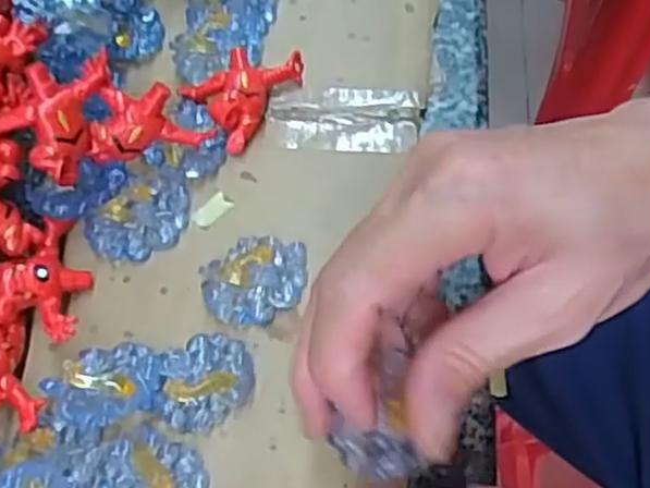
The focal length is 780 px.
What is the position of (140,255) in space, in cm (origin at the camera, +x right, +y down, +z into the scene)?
(-6.8, 0.4, 29.1)

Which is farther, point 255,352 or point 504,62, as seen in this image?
point 504,62

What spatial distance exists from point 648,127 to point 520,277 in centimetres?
6.0

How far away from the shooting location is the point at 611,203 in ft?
0.635

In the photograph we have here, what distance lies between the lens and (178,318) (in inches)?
11.07

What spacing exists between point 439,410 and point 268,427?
3.31 inches

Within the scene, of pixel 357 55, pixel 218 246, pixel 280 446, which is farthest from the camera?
pixel 357 55

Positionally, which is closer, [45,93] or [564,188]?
[564,188]

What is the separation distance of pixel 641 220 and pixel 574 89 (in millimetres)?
798

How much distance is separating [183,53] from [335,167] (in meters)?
0.078

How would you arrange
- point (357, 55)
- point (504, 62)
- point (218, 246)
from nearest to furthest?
point (218, 246) < point (357, 55) < point (504, 62)

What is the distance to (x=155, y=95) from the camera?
0.283m

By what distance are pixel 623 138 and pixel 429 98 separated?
120mm

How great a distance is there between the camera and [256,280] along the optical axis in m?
0.281

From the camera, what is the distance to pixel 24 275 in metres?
0.271

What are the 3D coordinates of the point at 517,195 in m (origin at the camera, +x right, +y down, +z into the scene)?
(0.047, -0.012, 0.187)

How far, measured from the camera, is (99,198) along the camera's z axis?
29.0 cm

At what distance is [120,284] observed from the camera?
28.8 cm

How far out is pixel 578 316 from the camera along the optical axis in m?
0.197

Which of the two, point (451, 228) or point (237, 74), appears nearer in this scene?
point (451, 228)

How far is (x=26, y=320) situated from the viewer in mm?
280

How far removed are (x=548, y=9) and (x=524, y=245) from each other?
3.632 ft

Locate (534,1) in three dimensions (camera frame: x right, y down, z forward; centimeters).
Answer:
(32.3, -37.4, 118.6)
